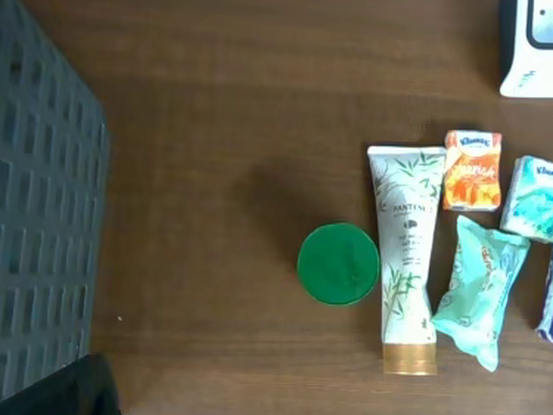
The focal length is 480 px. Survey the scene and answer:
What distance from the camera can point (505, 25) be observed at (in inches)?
17.75

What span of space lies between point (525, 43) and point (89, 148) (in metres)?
0.401

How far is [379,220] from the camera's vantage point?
17.46 inches

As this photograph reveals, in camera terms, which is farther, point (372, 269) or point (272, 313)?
point (272, 313)

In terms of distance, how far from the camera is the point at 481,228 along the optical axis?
0.427 m

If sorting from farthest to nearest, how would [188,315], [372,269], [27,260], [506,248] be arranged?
[188,315], [506,248], [372,269], [27,260]

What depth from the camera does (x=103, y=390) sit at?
9.8cm

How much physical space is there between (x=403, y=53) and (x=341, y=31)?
0.069m

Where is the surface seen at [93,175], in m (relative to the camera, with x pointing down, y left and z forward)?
(-0.029, 0.161, 0.460)

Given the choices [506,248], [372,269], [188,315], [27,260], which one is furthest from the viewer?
[188,315]

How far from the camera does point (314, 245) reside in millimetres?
382

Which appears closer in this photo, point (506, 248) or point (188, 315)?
point (506, 248)

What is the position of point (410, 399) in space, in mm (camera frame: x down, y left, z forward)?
(181, -126, 436)

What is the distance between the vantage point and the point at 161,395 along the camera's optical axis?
459 mm

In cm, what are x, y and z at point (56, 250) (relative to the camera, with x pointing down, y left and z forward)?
(3.2, 16.3, 39.2)

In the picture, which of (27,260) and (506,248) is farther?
(506,248)

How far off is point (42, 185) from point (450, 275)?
0.350 metres

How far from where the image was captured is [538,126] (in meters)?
0.461

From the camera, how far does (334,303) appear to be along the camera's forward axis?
1.235ft

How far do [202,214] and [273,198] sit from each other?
0.069 m

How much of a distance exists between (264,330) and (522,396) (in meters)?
0.255

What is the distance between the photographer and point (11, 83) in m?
0.312

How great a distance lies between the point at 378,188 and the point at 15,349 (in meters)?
0.305
